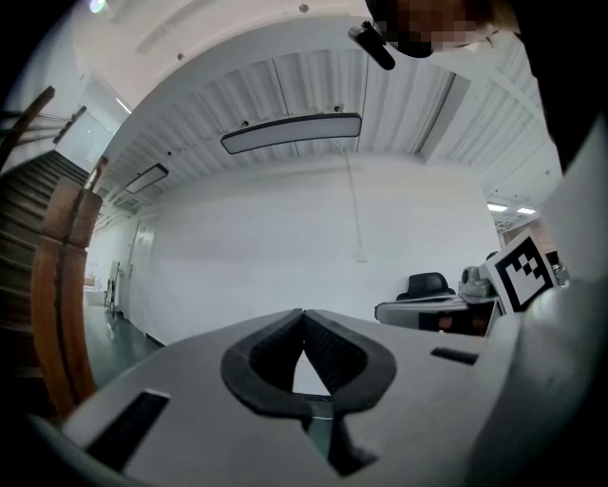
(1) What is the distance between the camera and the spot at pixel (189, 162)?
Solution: 163.8 cm
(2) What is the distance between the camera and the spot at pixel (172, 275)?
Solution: 158.3 cm
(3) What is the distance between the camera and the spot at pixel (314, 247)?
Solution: 133.5 cm
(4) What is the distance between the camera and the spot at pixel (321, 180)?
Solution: 153.6 cm
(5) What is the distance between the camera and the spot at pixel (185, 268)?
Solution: 156.3 cm
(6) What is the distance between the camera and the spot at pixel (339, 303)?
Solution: 115.4 cm
